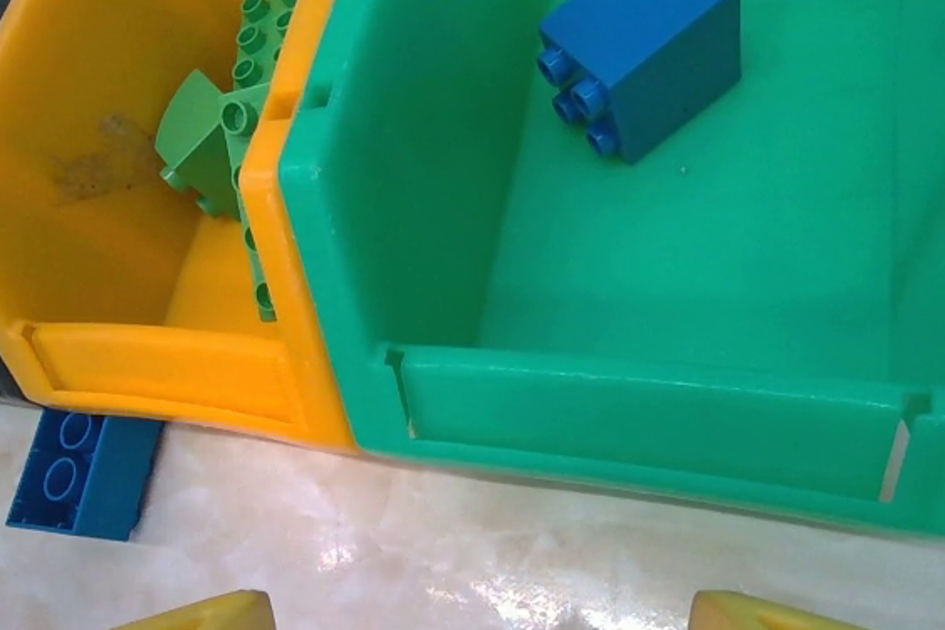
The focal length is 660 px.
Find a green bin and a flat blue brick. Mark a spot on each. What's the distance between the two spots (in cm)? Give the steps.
Green bin: at (647, 419), depth ≈ 12.0 cm
Flat blue brick: at (86, 469), depth ≈ 20.1 cm
Offset across the image ≈ 15.2 cm
Depth offset = 20.1 - 12.0 = 8.1 cm
Total distance = √(offset across the image² + depth offset²) = √(15.2² + 8.1²) = 17.2 cm
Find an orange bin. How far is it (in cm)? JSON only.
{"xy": [160, 378], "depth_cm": 17.3}
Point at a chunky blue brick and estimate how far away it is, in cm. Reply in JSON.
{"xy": [638, 47], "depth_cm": 15.6}
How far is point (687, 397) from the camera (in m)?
0.116
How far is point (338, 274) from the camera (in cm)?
12.6
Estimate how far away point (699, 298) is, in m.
0.163
